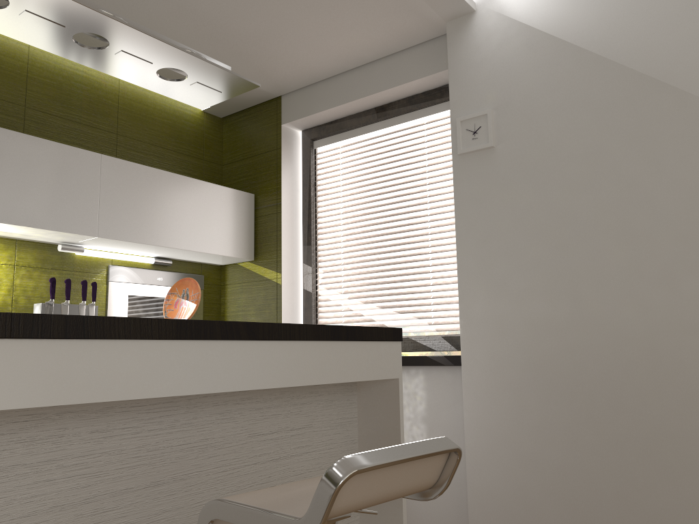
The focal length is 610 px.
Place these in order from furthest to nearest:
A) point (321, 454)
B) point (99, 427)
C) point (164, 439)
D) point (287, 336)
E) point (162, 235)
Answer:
point (162, 235) → point (321, 454) → point (287, 336) → point (164, 439) → point (99, 427)

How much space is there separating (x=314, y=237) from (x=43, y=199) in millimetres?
1562

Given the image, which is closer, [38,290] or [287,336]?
[287,336]

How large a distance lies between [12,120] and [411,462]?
111 inches

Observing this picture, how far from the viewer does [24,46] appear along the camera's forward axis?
10.4 ft

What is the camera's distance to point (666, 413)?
2251 mm

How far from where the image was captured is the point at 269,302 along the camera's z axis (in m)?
3.74

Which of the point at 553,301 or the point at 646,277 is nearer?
the point at 646,277

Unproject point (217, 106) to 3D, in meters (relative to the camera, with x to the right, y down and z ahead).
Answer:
(-0.87, -1.03, 4.01)

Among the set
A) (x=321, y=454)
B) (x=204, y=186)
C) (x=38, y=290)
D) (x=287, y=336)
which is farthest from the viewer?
(x=204, y=186)

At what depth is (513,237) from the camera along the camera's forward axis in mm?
2692

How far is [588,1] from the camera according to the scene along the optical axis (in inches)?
102

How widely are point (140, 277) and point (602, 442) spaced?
258cm

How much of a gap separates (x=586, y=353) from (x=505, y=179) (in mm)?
839

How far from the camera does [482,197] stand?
2804 millimetres

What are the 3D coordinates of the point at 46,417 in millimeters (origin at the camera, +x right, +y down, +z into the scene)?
(-741, 381, 1478)

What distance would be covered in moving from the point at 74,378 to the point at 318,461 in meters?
1.13

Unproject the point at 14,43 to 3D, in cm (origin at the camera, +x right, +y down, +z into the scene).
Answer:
(-173, -113, 312)

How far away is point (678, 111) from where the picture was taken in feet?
7.66

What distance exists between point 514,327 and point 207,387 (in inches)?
59.3

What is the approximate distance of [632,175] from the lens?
7.92 feet

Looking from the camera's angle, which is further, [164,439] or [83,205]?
[83,205]

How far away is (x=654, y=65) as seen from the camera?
7.90 feet
